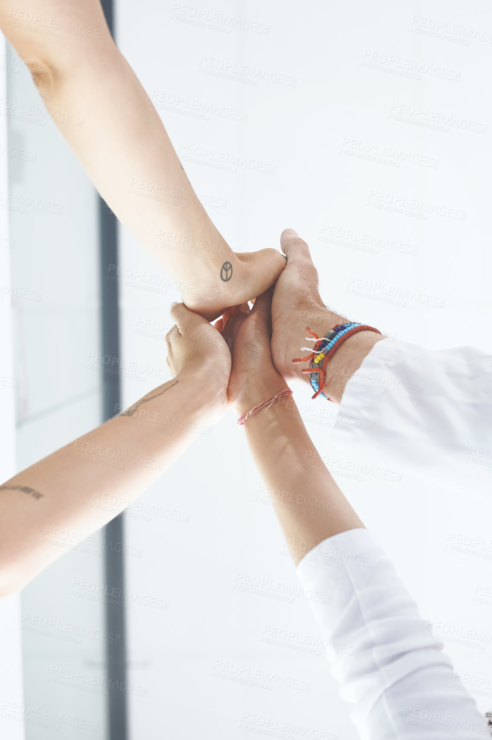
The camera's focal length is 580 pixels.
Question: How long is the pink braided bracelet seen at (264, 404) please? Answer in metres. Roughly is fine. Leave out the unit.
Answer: 0.06

